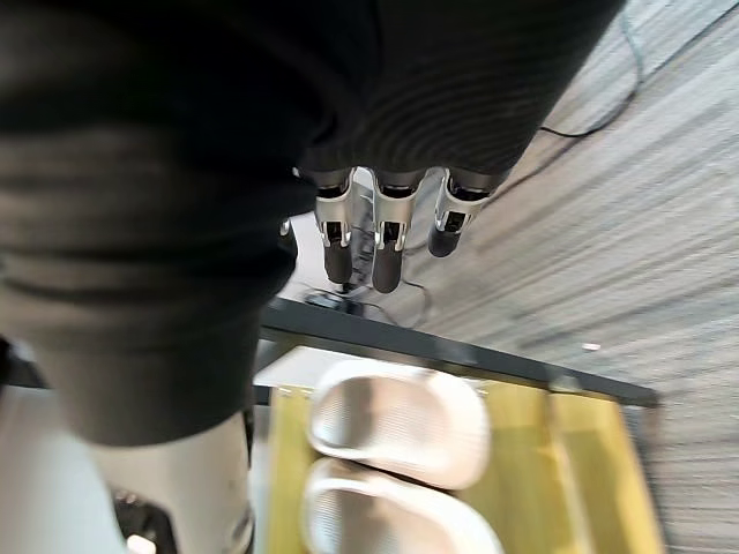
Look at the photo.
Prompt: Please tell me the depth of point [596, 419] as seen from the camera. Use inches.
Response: Around 19.7in.

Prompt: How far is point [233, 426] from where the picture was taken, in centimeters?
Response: Its depth is about 6.6cm.

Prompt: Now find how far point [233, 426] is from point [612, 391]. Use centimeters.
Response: Just about 58.3cm.

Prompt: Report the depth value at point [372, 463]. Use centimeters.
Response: Its depth is about 29.9cm.

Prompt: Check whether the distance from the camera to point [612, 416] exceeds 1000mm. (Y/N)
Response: N

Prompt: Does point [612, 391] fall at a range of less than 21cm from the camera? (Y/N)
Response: N

